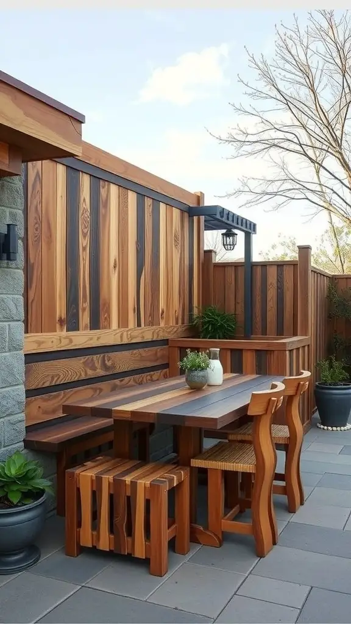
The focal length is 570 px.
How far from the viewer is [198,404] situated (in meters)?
3.03

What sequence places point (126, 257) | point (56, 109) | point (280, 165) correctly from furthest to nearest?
1. point (280, 165)
2. point (126, 257)
3. point (56, 109)

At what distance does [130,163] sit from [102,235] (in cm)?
76

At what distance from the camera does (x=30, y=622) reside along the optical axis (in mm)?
2250

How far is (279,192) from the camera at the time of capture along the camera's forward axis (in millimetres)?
12055

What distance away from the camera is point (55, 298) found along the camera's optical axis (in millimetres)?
3713

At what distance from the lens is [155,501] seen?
105 inches

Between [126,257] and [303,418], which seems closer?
[126,257]

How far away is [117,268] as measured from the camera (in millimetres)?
4480

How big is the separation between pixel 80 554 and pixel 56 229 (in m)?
1.96

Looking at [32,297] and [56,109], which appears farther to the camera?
[32,297]

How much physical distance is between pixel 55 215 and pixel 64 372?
102 centimetres

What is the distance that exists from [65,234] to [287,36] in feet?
25.9

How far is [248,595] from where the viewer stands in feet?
8.10

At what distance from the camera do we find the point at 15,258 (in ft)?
10.1

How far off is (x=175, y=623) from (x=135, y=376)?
8.53 feet

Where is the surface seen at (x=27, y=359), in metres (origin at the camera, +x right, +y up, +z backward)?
(-0.88, -0.28, -3.43)

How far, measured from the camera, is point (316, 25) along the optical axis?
9.59 metres

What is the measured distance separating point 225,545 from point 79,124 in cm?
234

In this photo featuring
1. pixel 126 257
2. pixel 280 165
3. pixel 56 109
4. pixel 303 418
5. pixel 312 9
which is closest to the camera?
pixel 56 109

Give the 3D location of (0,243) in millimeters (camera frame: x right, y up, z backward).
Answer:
(-929, 365, -3059)

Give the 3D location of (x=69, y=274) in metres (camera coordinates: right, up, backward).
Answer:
(-0.71, 0.25, -3.86)

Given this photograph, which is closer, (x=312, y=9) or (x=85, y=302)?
(x=85, y=302)
